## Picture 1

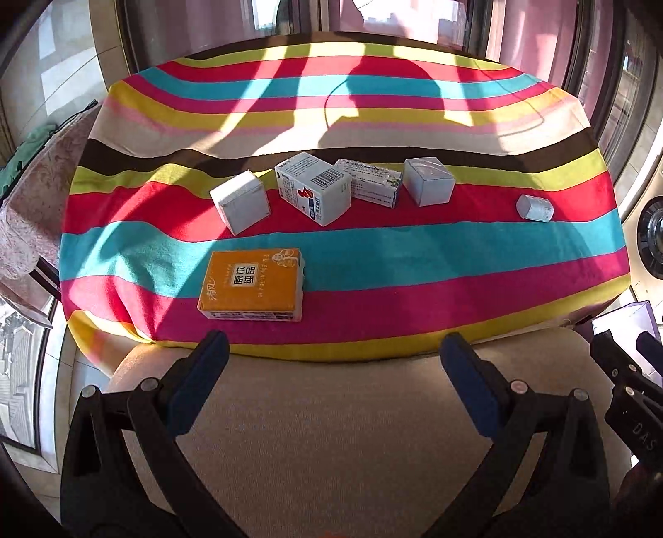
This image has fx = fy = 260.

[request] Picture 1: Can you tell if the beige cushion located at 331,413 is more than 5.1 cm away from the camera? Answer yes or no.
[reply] Yes
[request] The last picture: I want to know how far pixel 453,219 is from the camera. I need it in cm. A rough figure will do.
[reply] 24
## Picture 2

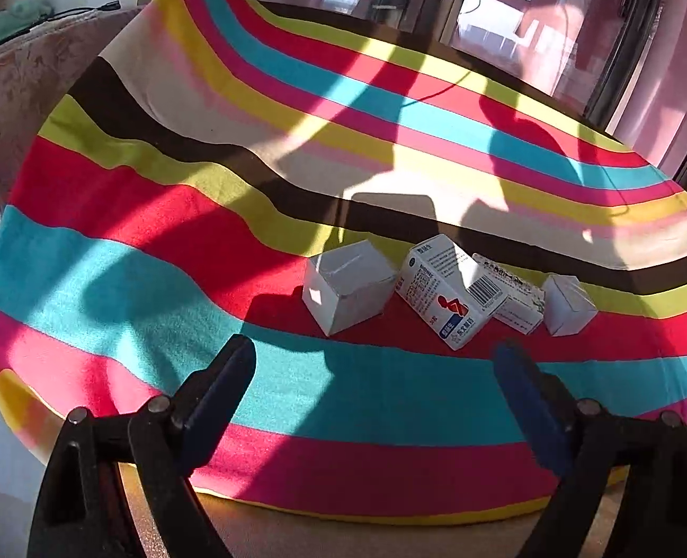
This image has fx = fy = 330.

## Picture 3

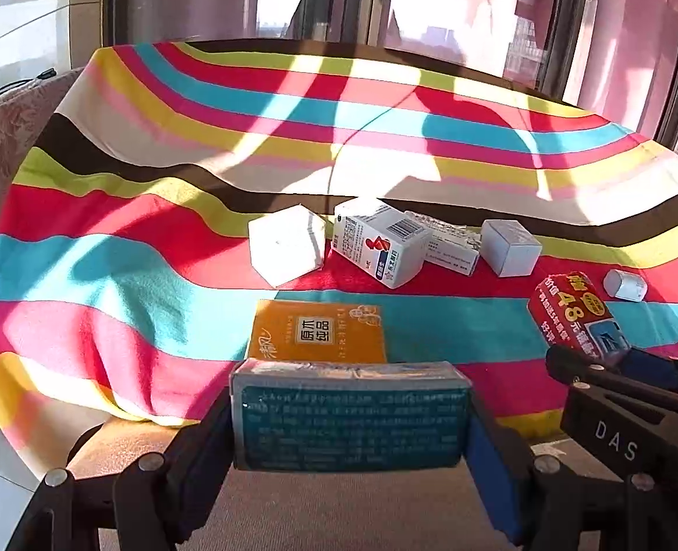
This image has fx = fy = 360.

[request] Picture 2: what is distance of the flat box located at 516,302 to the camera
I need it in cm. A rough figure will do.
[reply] 22
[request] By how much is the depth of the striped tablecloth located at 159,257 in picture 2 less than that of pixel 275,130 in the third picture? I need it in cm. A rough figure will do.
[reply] 30
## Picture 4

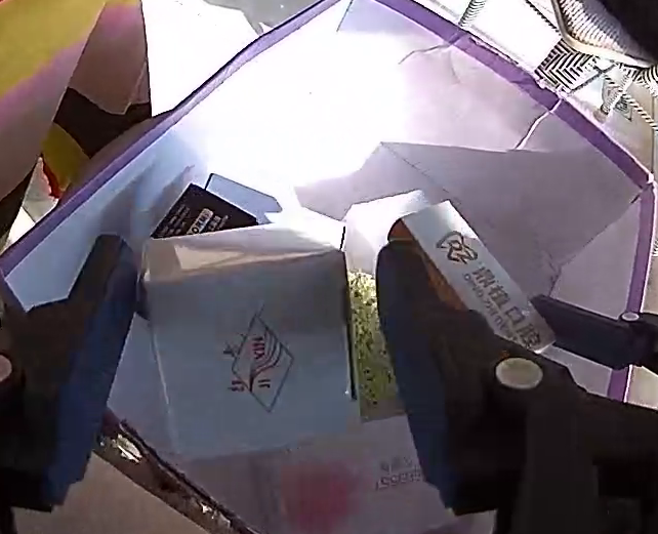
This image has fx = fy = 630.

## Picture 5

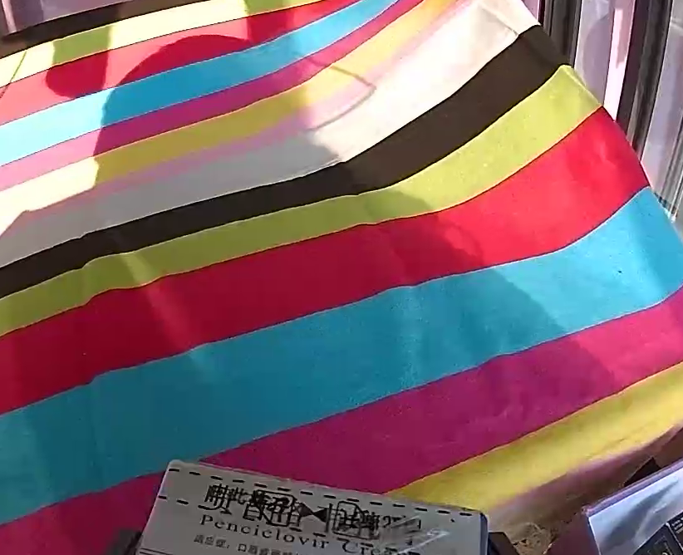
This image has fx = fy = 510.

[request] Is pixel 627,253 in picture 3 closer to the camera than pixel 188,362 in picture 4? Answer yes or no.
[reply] No
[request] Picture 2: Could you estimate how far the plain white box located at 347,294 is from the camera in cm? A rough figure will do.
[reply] 17
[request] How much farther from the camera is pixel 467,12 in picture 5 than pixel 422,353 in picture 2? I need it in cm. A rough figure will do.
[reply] 18
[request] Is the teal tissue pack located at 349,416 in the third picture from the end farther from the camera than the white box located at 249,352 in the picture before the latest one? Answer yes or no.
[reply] No
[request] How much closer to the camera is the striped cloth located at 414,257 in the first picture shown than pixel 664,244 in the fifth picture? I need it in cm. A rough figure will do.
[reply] 7
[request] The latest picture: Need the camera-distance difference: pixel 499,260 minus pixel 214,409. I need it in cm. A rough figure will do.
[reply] 9
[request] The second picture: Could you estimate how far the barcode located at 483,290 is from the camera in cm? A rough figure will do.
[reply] 20
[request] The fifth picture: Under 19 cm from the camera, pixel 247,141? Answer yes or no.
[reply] No
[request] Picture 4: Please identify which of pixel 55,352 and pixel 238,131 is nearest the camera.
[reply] pixel 55,352
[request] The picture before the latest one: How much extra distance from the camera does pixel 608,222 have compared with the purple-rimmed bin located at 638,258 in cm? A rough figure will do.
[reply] 6
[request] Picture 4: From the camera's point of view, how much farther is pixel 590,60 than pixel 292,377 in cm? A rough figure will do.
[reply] 67
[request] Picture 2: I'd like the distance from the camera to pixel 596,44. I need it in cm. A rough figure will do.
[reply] 42
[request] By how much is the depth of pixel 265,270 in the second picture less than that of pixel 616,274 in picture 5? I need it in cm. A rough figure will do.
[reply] 7
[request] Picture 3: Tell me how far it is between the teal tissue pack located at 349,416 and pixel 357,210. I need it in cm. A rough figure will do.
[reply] 20
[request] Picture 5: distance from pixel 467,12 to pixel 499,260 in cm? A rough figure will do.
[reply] 24
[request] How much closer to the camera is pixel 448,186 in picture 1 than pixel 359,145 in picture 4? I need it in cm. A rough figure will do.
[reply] 22
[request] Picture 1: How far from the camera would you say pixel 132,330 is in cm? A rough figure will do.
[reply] 17
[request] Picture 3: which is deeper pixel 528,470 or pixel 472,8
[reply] pixel 472,8
